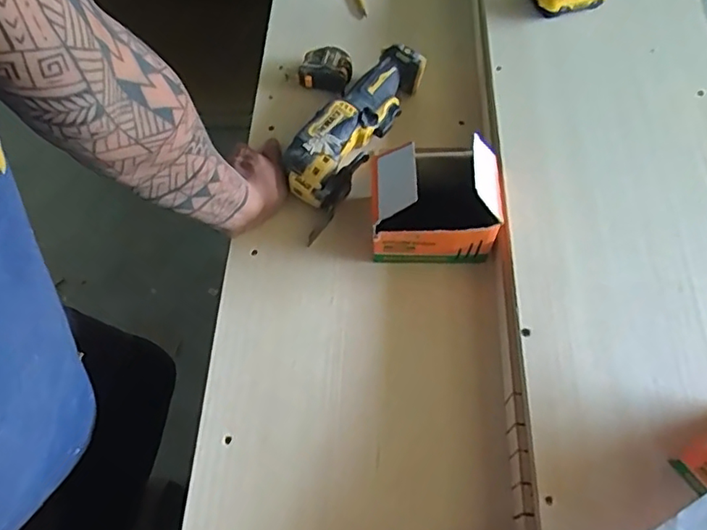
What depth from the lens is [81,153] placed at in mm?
399

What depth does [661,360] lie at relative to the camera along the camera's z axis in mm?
550

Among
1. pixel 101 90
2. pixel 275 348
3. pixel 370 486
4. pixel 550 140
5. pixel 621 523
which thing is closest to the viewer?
pixel 101 90

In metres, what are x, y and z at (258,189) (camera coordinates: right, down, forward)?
(-0.108, -0.086, 0.640)

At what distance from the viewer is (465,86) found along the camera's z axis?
2.440 ft

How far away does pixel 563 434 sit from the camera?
518 millimetres

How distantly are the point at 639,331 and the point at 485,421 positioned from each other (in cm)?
16.8

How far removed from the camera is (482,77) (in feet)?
2.392

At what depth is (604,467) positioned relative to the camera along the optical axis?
0.503 metres

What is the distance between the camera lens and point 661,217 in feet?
1.962

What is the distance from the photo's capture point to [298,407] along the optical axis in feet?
1.908

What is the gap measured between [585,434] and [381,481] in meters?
0.190

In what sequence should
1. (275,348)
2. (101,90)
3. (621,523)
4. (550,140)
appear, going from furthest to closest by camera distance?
1. (550,140)
2. (275,348)
3. (621,523)
4. (101,90)

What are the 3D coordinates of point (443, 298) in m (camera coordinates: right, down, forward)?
(0.098, 0.037, 0.634)

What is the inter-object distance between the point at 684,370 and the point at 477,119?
36.2 centimetres

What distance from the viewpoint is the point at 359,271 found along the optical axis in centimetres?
64.1

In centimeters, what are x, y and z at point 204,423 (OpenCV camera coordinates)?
(-14.8, 15.8, 55.6)

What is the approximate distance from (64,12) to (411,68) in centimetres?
49.5

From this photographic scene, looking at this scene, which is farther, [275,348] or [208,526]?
[275,348]

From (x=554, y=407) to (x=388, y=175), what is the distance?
27.3 centimetres

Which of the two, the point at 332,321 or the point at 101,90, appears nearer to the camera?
the point at 101,90

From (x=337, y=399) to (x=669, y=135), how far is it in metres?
0.484

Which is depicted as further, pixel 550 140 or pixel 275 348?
pixel 550 140
